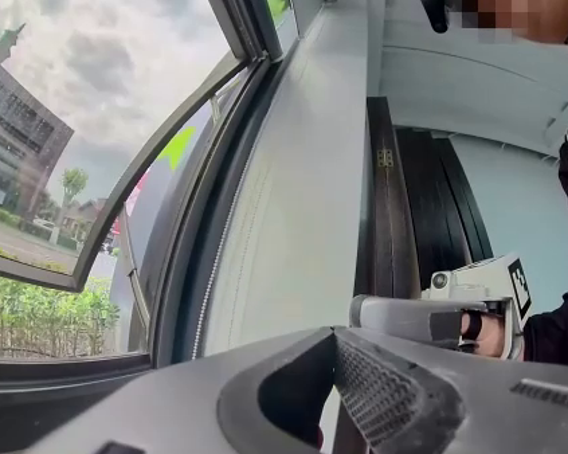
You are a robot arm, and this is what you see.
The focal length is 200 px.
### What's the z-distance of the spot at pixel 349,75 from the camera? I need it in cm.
approximately 47.1 centimetres

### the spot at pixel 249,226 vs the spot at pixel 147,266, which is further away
the spot at pixel 147,266

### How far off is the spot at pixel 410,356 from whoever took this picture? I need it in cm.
approximately 5.9 centimetres

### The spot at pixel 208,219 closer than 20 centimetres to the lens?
no

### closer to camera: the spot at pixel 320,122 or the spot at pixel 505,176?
the spot at pixel 320,122

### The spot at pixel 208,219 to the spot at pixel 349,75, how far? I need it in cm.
approximately 52.1 centimetres

